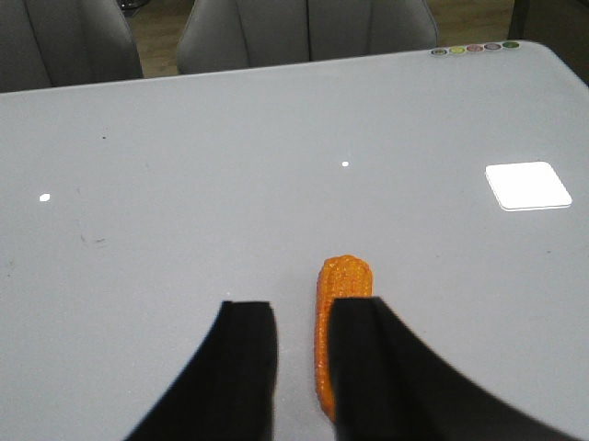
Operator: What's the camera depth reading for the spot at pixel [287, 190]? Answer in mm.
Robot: Roughly 525 millimeters from the viewpoint.
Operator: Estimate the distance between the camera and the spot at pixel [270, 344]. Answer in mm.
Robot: Around 96 millimeters.
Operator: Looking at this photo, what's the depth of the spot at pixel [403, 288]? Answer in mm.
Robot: Close to 406 millimeters.
